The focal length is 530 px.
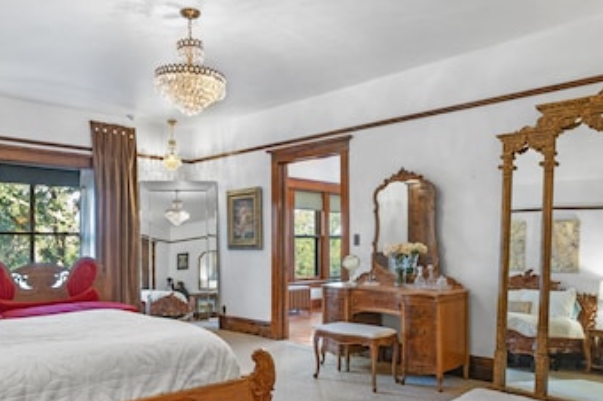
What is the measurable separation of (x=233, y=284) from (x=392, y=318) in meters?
2.49

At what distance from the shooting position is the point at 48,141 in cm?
598

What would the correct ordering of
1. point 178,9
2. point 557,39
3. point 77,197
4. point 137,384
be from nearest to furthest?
point 137,384 < point 178,9 < point 557,39 < point 77,197

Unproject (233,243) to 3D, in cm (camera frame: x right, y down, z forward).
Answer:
(-95, 60, 703)

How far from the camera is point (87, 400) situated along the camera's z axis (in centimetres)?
228

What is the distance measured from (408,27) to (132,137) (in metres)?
3.86

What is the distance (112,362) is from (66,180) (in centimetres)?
440

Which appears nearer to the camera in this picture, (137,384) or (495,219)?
(137,384)

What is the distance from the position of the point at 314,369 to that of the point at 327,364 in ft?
0.81

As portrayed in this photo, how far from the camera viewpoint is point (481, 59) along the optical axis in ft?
16.1

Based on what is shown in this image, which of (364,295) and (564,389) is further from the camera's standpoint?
(364,295)

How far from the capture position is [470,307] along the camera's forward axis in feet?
15.9

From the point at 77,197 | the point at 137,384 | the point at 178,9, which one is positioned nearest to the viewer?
the point at 137,384

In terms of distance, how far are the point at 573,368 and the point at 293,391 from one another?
216cm

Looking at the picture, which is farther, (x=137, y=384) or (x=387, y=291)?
(x=387, y=291)

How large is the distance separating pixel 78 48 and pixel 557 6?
3708 millimetres

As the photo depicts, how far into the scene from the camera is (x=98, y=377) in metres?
2.35

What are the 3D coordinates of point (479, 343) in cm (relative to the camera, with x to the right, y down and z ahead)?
(155, 127, 476)

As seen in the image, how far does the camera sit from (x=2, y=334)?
283cm

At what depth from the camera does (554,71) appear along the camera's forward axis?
4504 millimetres

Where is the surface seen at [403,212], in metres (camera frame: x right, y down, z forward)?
(0.97, 0.13, 5.29)

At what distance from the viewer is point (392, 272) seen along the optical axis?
5239 millimetres

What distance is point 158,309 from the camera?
6469 millimetres
